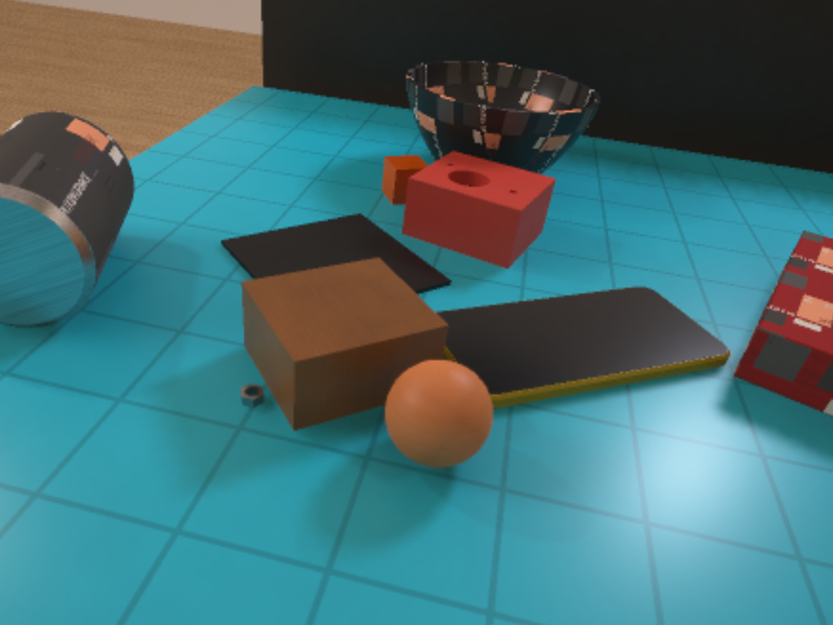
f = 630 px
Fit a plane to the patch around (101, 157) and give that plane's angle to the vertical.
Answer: 38°
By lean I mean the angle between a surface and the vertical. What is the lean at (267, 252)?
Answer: 90°
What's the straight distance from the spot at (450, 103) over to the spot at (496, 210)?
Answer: 4 inches
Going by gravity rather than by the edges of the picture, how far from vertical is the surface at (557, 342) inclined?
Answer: 90°
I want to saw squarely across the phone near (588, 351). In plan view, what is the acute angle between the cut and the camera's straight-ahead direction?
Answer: 23°
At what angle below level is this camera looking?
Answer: 32°
